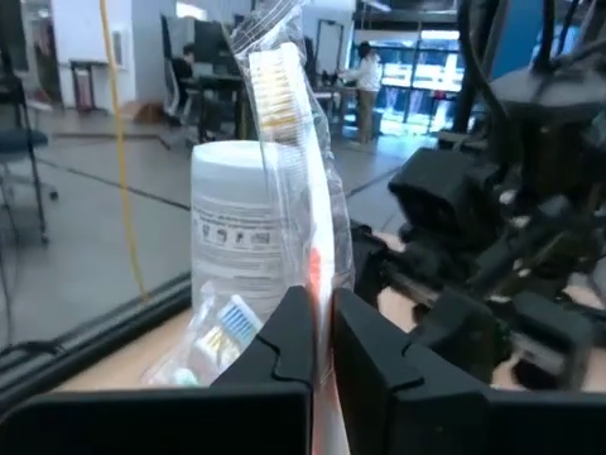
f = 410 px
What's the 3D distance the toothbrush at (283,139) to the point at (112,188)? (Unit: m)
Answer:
3.8
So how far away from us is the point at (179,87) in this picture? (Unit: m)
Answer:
4.9
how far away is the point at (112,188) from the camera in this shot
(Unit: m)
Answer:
3.5
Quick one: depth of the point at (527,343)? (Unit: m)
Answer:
0.2
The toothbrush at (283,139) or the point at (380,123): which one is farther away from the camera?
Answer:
point at (380,123)
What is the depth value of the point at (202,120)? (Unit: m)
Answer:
4.9
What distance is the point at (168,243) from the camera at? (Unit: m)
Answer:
2.6
